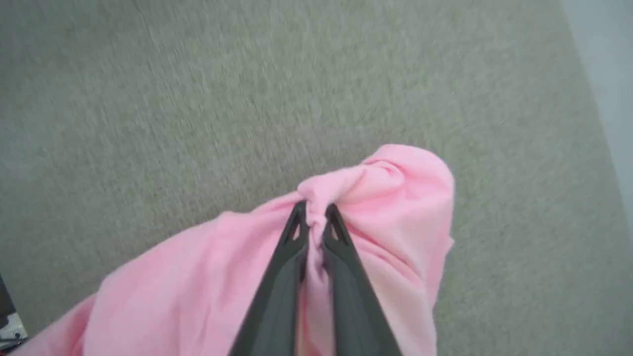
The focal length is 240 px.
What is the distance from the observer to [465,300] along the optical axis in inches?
6.27

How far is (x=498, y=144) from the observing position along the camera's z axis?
0.169 m

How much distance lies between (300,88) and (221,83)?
0.147ft

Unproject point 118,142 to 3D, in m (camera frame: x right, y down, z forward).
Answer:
(-0.108, -0.019, 0.133)

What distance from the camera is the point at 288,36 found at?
0.142 m

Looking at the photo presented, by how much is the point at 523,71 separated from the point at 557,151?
69mm

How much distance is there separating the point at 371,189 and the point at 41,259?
18.9cm

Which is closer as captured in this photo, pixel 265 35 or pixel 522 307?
pixel 265 35

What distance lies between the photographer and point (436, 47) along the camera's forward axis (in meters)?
0.161

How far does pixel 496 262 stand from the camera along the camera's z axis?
0.541ft

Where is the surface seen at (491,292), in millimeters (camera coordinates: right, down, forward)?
(124, 80, 163)

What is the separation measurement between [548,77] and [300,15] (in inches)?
8.08

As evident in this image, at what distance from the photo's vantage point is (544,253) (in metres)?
0.176

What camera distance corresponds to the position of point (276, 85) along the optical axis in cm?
14.0

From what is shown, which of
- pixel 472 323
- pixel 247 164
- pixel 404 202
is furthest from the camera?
pixel 472 323

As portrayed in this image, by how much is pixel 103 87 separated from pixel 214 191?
0.085m

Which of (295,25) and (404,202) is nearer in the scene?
(404,202)

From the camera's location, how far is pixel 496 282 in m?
0.165

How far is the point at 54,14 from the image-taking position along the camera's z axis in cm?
13.1

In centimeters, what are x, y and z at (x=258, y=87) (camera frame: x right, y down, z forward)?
(-3.1, -5.1, 13.9)

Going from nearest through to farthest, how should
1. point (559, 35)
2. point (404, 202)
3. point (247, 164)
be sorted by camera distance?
1. point (404, 202)
2. point (247, 164)
3. point (559, 35)

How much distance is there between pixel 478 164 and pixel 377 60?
0.099 metres
